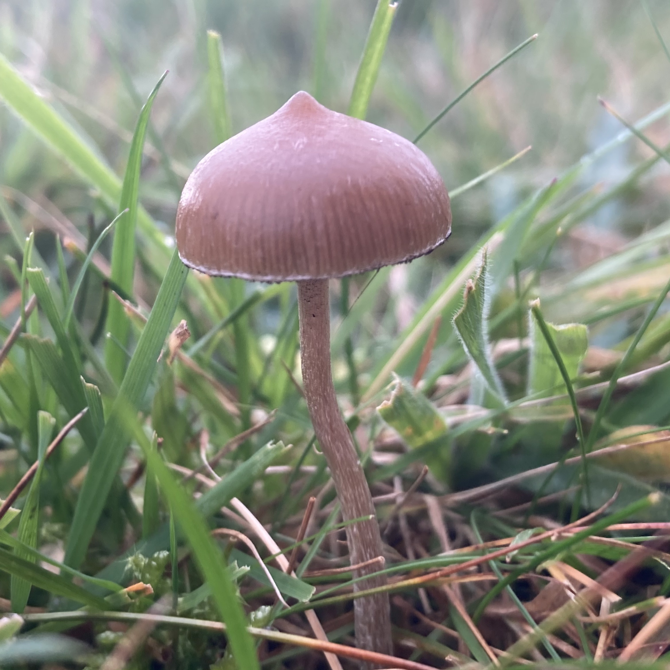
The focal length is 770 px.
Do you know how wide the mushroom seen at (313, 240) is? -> 0.021 m.
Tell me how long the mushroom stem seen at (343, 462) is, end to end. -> 0.035 m.
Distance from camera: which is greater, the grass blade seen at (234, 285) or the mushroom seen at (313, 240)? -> The grass blade.
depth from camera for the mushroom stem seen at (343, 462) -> 0.072 m.
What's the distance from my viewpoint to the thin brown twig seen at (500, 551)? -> 0.068 m.
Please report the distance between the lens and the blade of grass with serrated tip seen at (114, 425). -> 0.072 m.
